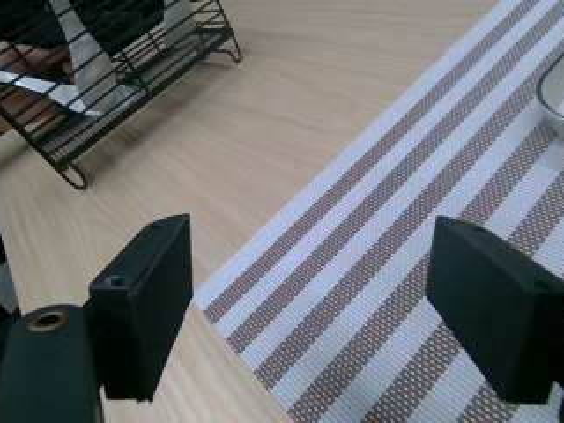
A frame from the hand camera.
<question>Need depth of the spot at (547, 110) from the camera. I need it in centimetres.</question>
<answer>approximately 17.3 centimeters</answer>
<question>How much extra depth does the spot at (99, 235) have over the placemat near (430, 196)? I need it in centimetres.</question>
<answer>approximately 8.3 centimeters</answer>
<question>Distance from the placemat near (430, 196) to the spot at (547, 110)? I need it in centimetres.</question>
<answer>approximately 6.2 centimeters</answer>
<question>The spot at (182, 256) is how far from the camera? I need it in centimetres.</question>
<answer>approximately 9.2 centimeters</answer>
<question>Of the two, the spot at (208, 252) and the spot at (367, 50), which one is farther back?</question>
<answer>the spot at (367, 50)</answer>
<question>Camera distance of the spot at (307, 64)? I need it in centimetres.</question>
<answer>approximately 32.8 centimeters</answer>
